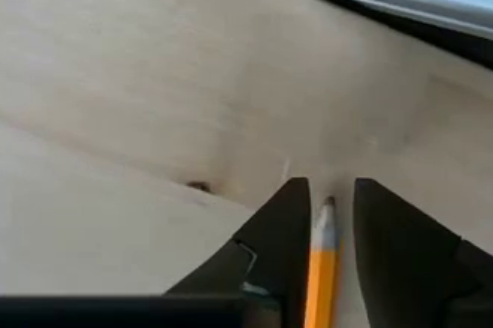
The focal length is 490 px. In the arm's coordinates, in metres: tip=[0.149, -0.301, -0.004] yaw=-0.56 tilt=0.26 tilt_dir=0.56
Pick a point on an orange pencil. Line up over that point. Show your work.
Orange pencil: at (318, 294)
Going straight down, the gripper lands at: (331, 190)
Gap right in the picture ≈ -0.003 m
Gap up in the picture ≈ -0.027 m
Picture right, in the arm's axes = (cos(yaw), sin(yaw)) = (cos(-0.56), sin(-0.56)) = (0.847, -0.531)
Picture up, in the arm's axes = (-sin(yaw), cos(yaw)) = (0.531, 0.847)
Move = gap right × picture right + gap up × picture up = -0.003 × (0.847, -0.531) + (-0.027) × (0.531, 0.847) = (-0.017, -0.021) m
Target = tip + move = (0.149, -0.301) + (-0.017, -0.021) = (0.132, -0.322) m
Length of the move = √((-0.017)² + (-0.021)²) = 0.027 m
Lined up to begin with (within 0.02 m)? 0.027 ≥ 0.02, so no
